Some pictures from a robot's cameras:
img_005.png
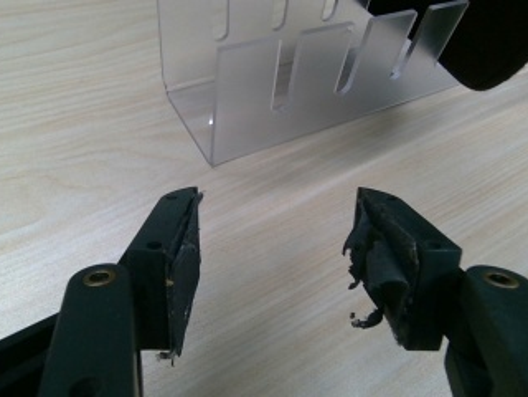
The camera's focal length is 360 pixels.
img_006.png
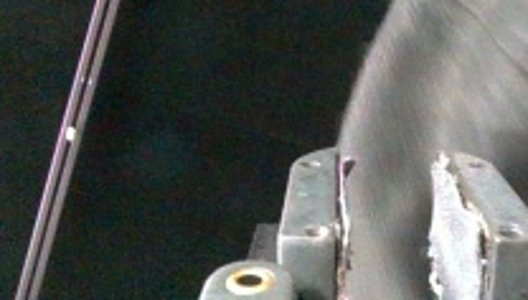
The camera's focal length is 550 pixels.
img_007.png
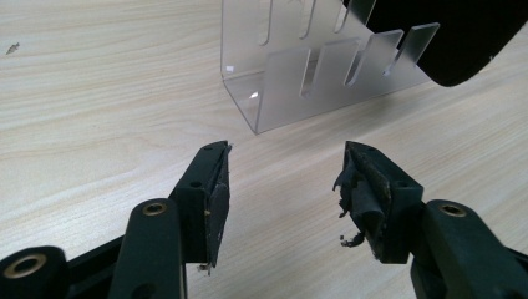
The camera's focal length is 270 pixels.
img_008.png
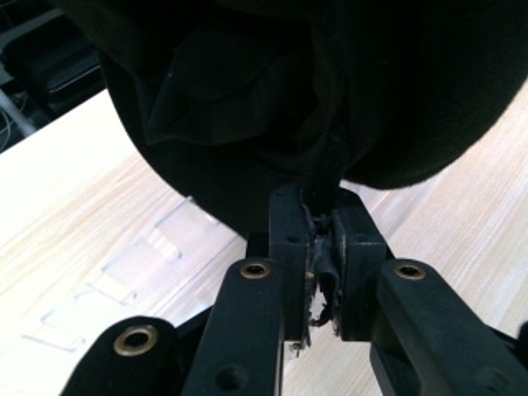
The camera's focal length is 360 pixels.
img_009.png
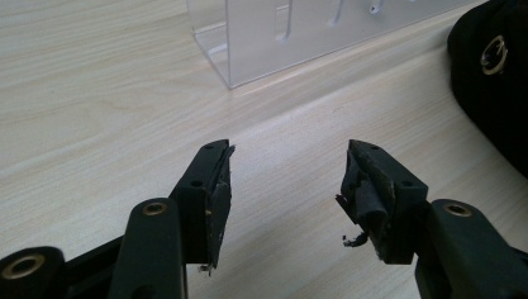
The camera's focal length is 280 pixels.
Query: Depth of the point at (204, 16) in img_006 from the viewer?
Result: I'd estimate 110.4 cm.
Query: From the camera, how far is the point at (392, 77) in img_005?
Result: That's 21.8 cm.
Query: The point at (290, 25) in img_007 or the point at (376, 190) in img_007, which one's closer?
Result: The point at (376, 190) in img_007 is closest.
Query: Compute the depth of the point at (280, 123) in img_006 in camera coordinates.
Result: Somewhere near 118.8 cm.
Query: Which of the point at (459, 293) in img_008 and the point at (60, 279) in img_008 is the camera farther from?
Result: Probably the point at (60, 279) in img_008.
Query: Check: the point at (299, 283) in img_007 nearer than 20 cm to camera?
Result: yes
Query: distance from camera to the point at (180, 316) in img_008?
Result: I'd estimate 26.4 cm.
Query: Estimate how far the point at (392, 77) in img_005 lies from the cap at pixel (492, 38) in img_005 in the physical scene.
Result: 5.2 cm
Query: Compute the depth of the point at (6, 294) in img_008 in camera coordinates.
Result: The point at (6, 294) in img_008 sits about 30.9 cm away.
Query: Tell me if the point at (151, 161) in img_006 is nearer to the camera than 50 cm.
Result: no
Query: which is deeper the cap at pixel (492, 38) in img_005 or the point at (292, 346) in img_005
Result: The cap at pixel (492, 38) in img_005 is deeper.
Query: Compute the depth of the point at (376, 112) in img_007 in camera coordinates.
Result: It's 24.3 cm away.
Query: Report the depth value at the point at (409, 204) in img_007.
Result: Maybe 7.4 cm.
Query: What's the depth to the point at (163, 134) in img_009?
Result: 16.9 cm from the camera.
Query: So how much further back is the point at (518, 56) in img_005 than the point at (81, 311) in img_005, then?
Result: The point at (518, 56) in img_005 sits 11.9 cm further back.
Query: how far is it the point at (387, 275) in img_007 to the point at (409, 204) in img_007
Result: The distance is about 10.6 cm.
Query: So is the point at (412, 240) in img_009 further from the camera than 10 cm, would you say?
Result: no
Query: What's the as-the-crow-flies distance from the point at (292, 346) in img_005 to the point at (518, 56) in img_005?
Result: Just about 17.4 cm.
